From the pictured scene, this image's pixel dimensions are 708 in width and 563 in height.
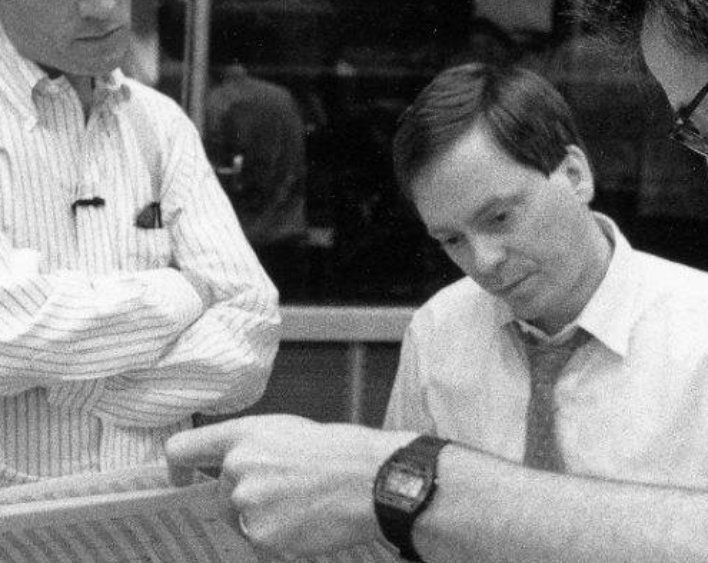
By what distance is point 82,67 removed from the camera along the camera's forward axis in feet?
6.81

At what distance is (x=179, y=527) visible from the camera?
47.3 inches

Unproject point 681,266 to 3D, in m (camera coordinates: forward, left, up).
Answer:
(2.14, -0.42, 0.02)

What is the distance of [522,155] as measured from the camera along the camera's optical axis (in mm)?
2041

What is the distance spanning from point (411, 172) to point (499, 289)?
189mm

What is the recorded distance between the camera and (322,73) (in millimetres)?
3111

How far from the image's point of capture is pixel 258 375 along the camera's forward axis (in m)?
2.08

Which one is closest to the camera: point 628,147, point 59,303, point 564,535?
point 564,535

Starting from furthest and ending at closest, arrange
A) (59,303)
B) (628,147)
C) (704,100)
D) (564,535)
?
1. (628,147)
2. (59,303)
3. (704,100)
4. (564,535)

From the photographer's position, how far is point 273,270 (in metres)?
3.17

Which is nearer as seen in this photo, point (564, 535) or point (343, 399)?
point (564, 535)

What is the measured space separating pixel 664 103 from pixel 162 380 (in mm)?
1007

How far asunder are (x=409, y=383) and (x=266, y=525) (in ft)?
3.32

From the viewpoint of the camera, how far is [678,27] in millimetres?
1273

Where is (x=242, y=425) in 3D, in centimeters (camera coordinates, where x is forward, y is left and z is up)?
(120, 8, -11)

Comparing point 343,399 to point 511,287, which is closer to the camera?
point 511,287

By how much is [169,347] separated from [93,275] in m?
0.13

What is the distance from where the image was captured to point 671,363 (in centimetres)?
202

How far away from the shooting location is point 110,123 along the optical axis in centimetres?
215

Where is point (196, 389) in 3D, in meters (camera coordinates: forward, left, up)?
(2.03, 0.20, -0.14)

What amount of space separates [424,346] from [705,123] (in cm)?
86

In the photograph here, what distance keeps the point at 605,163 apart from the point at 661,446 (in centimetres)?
101
